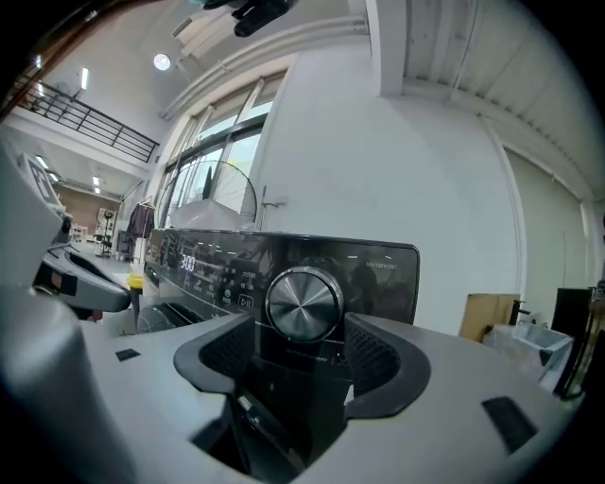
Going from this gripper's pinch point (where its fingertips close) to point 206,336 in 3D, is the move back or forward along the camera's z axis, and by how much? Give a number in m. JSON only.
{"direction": "back", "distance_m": 0.053}

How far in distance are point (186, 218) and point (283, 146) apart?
1117mm

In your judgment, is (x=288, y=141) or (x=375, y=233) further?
(x=288, y=141)

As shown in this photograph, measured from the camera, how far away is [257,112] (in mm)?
1732

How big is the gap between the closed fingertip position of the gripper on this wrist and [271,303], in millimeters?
16

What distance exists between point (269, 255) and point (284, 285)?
0.100 ft

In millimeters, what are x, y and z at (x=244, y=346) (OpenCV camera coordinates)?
(-36, 67, 76)

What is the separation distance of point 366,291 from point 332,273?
3.1 cm

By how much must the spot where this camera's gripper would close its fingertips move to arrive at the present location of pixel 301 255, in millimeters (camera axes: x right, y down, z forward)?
(7, -42, 10)

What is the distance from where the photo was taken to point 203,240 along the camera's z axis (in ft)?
0.459

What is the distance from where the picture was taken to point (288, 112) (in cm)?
114.1

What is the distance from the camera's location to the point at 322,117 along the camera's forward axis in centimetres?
101.2

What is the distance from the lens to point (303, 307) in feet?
0.327

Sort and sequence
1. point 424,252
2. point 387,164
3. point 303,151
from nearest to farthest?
point 424,252
point 387,164
point 303,151

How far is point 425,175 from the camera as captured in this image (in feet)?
2.368

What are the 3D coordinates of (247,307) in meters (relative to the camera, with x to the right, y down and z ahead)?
(-0.048, 0.060, 0.118)

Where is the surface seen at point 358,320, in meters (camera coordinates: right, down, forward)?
(0.035, 0.048, 0.077)

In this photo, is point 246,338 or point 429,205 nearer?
point 246,338

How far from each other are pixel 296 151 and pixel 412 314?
48.78 inches

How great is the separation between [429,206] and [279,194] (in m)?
1.027

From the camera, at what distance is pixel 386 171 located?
2.663 ft

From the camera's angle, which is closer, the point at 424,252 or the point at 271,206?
the point at 424,252

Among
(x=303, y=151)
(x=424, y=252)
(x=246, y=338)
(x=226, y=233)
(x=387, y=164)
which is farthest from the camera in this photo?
(x=303, y=151)

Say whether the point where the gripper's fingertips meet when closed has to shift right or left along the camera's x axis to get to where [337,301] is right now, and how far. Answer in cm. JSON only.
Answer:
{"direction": "right", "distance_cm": 3.4}

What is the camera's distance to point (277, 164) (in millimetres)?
1084

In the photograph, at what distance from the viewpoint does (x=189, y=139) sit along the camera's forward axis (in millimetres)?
2382

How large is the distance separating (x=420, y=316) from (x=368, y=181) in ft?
2.956
